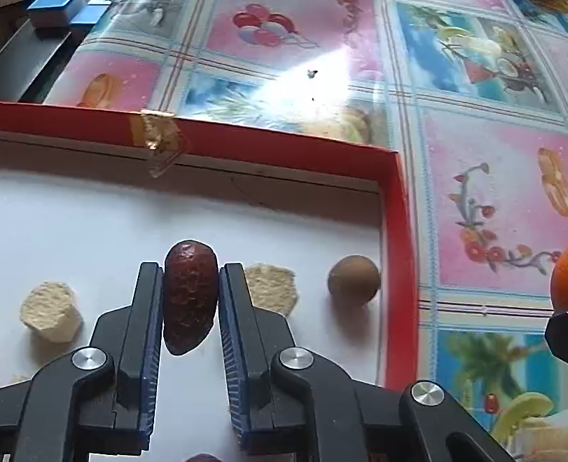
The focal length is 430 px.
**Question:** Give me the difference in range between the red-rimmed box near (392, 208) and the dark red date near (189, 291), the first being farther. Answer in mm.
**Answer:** 84

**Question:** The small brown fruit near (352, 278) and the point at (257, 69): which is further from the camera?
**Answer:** point at (257, 69)

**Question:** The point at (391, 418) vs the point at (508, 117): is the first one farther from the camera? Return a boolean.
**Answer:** false

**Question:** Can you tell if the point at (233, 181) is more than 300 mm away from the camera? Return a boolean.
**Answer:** false

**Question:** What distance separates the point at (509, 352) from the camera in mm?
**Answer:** 184

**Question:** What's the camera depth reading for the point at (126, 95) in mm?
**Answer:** 244

